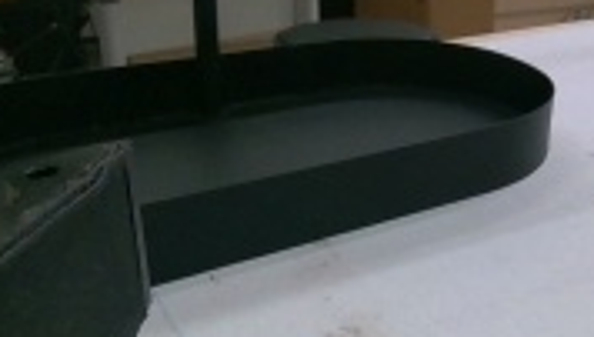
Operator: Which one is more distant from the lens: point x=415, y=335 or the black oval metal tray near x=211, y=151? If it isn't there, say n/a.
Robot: black oval metal tray near x=211, y=151
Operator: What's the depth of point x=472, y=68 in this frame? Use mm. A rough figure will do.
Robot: 404
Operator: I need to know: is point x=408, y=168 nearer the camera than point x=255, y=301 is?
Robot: Nope.
